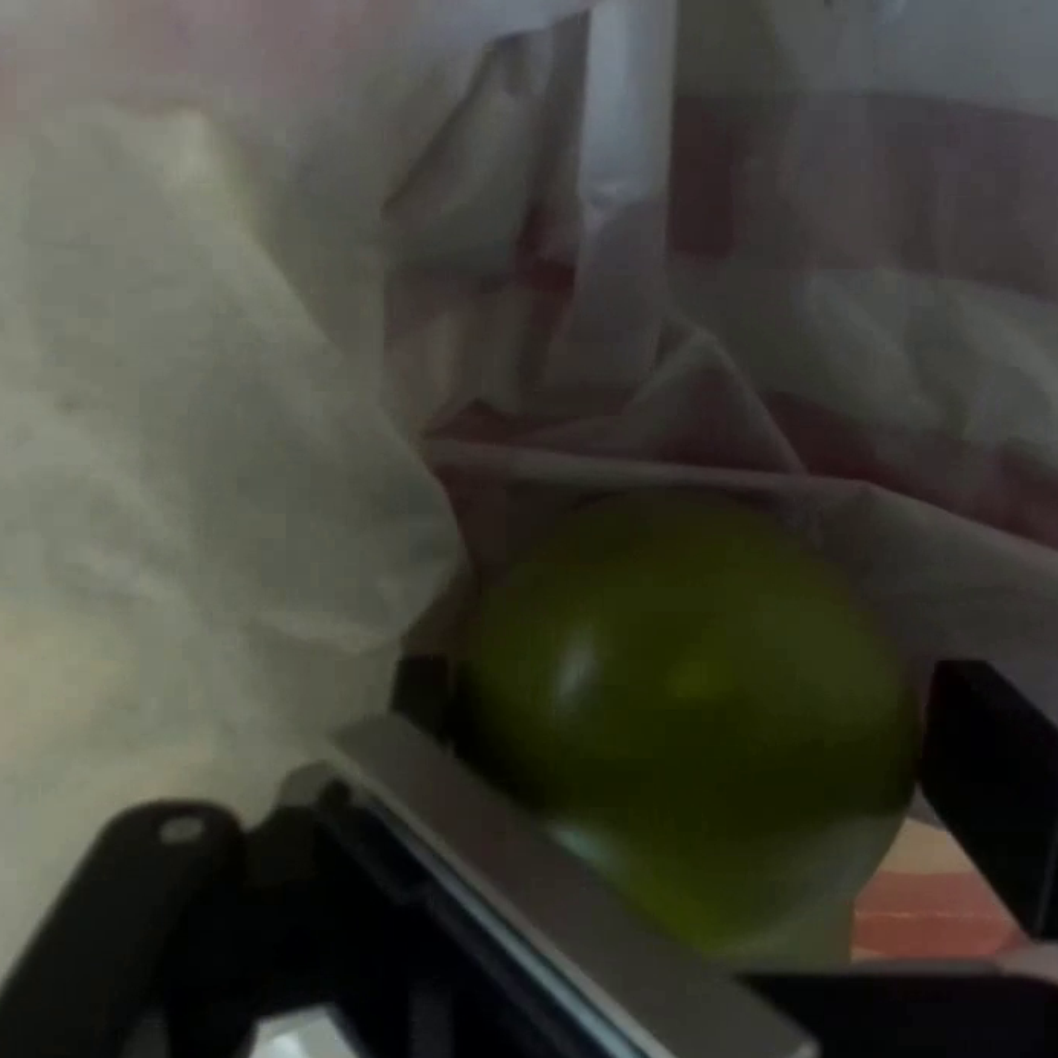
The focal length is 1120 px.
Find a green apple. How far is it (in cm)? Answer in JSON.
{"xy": [688, 697], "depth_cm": 13.3}
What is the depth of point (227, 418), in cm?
13.1
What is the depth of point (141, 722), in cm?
13.5
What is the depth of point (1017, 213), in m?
0.144
